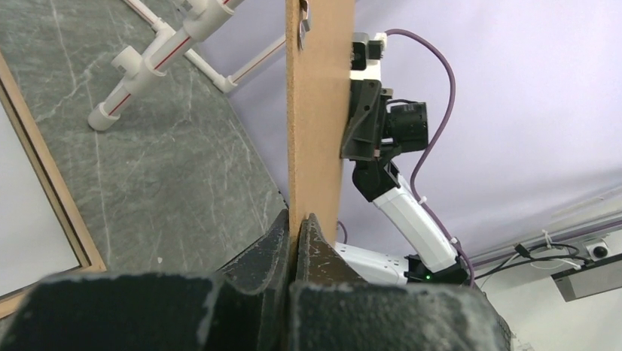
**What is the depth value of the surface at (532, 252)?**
approximately 68.6 centimeters

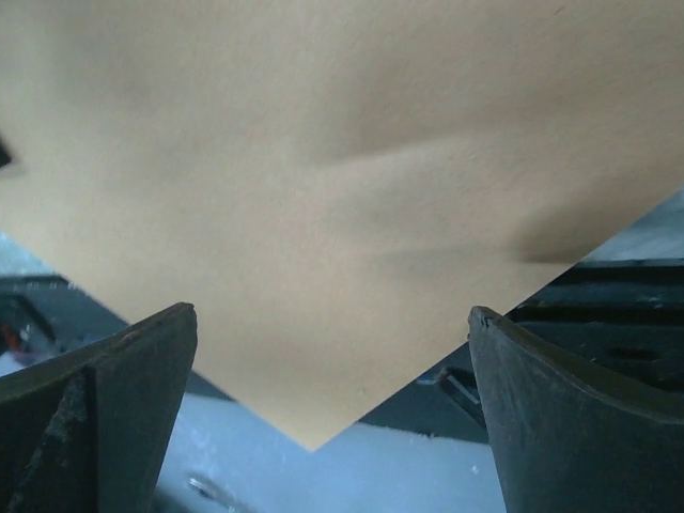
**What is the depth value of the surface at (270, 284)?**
approximately 23.5 centimeters

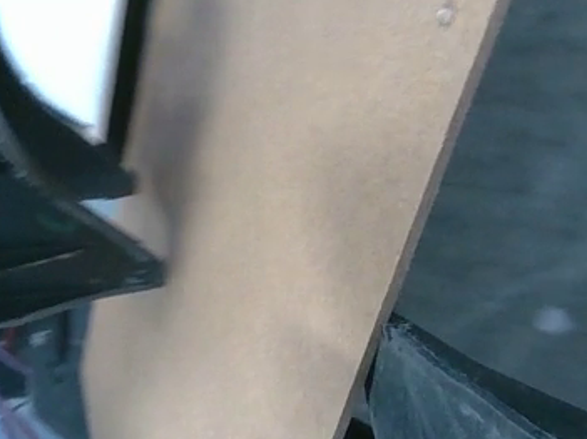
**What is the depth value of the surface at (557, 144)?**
approximately 25.5 centimeters

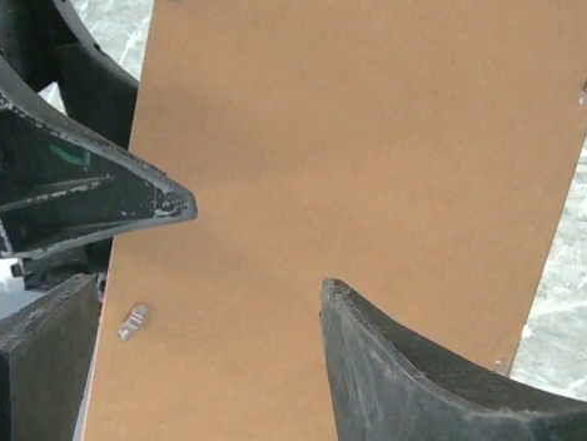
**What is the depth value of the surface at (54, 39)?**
approximately 25.9 centimeters

